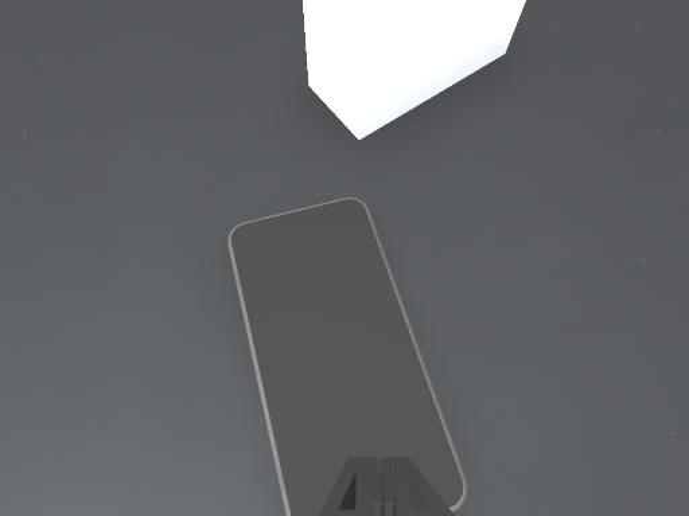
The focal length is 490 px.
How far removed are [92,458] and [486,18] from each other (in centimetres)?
29.3

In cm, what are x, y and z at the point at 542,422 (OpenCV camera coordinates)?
(9.0, 7.4, 22.1)

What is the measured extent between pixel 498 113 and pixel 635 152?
0.267ft

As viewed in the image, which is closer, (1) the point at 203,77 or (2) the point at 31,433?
(2) the point at 31,433

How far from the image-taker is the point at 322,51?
0.855ft

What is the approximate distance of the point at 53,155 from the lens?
0.278 metres

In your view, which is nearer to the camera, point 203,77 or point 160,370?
point 160,370

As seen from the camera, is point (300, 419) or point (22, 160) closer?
point (300, 419)

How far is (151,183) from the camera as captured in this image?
271 mm

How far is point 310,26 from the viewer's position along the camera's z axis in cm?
25.6

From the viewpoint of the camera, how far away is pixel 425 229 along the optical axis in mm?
261

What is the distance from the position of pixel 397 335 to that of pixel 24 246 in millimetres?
197

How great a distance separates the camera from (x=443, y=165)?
0.914 ft

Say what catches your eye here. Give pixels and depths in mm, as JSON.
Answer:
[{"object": "phone", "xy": [335, 354], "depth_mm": 224}, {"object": "block", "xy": [399, 51], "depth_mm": 242}]

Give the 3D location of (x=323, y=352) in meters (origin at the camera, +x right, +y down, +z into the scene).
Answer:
(-0.010, 0.043, 0.224)

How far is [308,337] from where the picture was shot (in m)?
0.227

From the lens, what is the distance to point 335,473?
0.667 feet

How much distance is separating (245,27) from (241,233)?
15.8 cm
